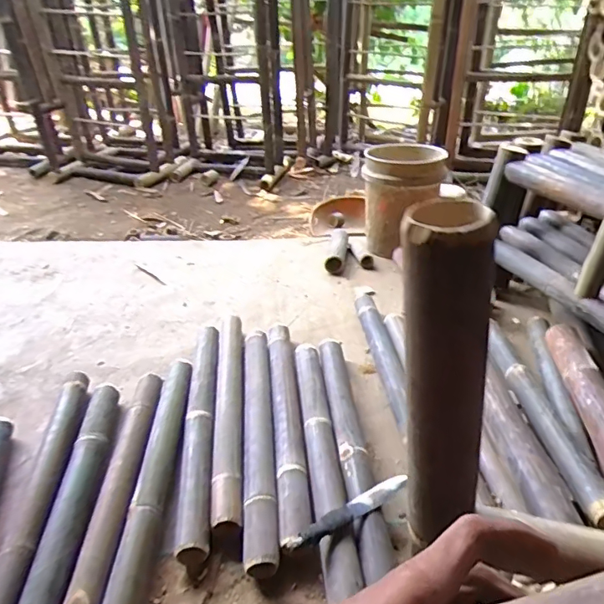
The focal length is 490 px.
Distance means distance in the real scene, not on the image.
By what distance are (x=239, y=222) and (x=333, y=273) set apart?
1048mm

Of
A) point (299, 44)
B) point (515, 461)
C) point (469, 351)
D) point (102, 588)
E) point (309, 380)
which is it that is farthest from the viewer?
point (299, 44)

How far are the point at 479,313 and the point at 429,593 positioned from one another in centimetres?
19.3

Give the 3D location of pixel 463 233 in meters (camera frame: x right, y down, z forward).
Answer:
(0.107, -0.045, 0.327)

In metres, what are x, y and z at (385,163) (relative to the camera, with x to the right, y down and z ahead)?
(0.292, -0.485, 1.735)

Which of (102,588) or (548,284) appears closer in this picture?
(102,588)

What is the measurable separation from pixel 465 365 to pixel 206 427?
2.576 ft

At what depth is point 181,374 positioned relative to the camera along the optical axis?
3.946 feet

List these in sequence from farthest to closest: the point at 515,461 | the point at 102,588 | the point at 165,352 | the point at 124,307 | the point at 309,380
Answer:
the point at 124,307 > the point at 165,352 > the point at 309,380 > the point at 515,461 > the point at 102,588

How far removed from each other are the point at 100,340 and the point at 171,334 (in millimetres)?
191

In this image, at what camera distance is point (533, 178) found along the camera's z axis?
1.203m

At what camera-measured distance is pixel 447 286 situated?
0.344 metres

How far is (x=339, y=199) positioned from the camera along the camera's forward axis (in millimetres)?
2716

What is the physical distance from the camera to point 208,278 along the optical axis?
1715 millimetres

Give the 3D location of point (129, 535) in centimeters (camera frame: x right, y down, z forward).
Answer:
(-29.6, 40.1, 84.9)

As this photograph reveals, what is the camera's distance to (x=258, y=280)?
168.7 centimetres

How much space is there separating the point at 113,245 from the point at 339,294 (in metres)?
0.913

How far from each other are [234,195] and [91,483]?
211.7 cm

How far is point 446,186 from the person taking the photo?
2.368 m

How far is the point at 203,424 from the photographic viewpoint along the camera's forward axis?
1.064 meters

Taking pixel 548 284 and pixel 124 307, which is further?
pixel 124 307

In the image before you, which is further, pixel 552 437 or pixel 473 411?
pixel 552 437

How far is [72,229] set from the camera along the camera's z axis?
242.1cm
